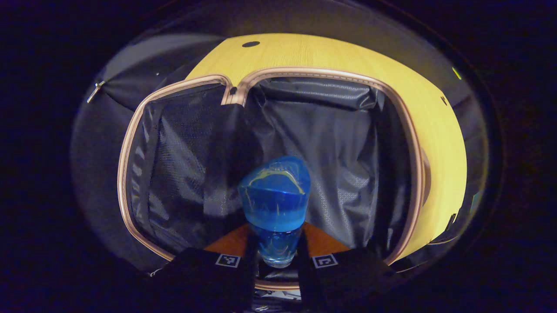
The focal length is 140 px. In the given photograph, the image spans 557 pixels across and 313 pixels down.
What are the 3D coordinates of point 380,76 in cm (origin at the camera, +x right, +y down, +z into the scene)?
(28.0, -26.8, 25.0)

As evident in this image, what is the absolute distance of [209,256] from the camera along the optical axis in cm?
5.9

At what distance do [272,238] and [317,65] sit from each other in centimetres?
37.4

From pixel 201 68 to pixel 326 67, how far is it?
342 mm

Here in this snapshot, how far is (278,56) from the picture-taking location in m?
0.265

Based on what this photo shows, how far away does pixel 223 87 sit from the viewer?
156 millimetres

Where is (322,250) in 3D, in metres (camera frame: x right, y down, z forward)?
(0.028, 0.070, 0.073)

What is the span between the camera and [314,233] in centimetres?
10.2

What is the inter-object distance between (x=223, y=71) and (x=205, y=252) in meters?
0.389

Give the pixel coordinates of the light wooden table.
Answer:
(304, 52)

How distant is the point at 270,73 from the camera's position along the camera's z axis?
152 millimetres

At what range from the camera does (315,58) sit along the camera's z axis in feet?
0.857

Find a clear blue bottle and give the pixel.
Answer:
(275,200)

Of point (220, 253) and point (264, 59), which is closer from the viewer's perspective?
point (220, 253)

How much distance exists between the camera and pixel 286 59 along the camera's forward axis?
0.263m

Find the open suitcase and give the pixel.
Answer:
[130, 174]

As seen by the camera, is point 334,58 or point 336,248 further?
point 334,58

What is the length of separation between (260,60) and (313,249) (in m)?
0.406

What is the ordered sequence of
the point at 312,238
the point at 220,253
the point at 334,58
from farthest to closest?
1. the point at 334,58
2. the point at 312,238
3. the point at 220,253

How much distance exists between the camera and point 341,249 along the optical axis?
7.1 cm
